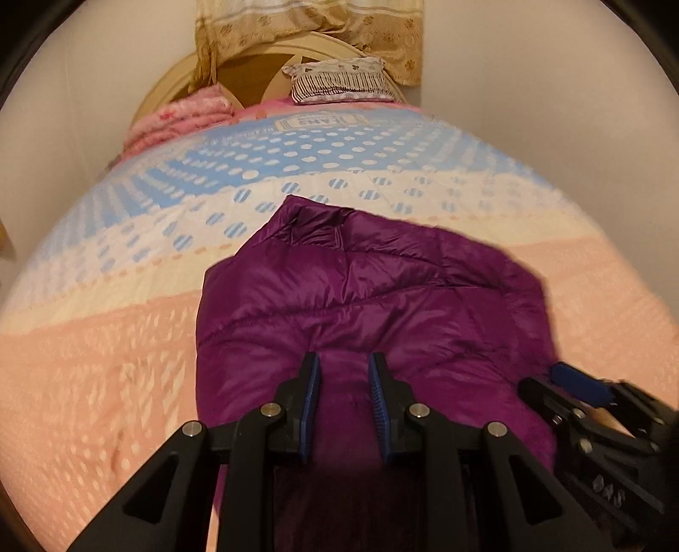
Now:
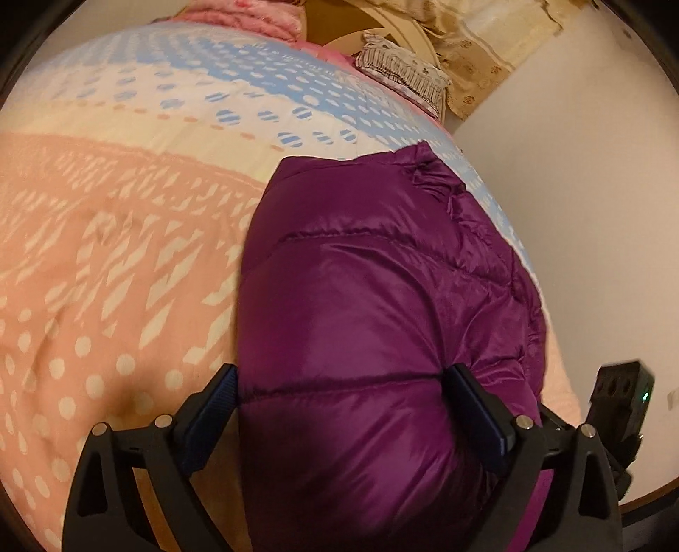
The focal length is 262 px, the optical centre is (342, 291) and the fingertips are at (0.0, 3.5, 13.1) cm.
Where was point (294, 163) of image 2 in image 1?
[209, 274]
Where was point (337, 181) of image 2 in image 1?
[223, 283]
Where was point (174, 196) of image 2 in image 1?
[161, 332]
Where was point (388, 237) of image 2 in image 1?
[254, 319]
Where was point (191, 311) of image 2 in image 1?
[190, 405]
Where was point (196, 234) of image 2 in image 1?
[179, 354]
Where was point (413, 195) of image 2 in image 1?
[277, 264]
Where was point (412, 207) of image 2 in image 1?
[272, 279]
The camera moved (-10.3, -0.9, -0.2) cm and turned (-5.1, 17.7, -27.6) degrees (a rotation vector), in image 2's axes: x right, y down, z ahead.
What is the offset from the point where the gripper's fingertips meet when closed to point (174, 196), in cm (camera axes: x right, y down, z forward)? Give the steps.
Same point in image 1: (161, 332)
Lens distortion: too large to triangulate
Estimated depth ≈ 14.1 cm
Right of the camera ≈ -11.3 cm
Down from the camera ≈ -6.4 cm
Offset = (right, down, depth) - fingertips = (-11.3, -6.4, 14.1) - (0.0, 3.5, 13.1) = (-11.3, -9.9, 1.0) cm
Between the fingers? no
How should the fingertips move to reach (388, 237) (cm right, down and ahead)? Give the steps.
Same point in image 1: (254, 319)
Lens distortion: small
With the camera's turn undone = (254, 319) rotated by (5.1, -17.7, 27.6) degrees = (155, 226)
Parallax in x = 155 - 388 = -233 px
Pixels from centre = 155 - 342 = -187 px
Depth = (focal length · move right - pixels from centre · move ahead) / parallax = (262 · (-10.3) - (-187) · (-0.2)) / (-233) = (-2698.6 - 37.4) / (-233) = -2736 / (-233) = 11.7 cm
Right of the camera = (x - centre x) · depth / focal length = (388 - 342) · 11.7 / 262 = 2.1 cm
Down from the camera = (y - centre y) · depth / focal length = (237 - 291) · 11.7 / 262 = -2.4 cm
Offset = (right, down, depth) - fingertips = (2.1, -2.4, 11.7) - (0.0, 3.5, 13.1) = (2.1, -5.9, -1.4) cm
Between the fingers? no
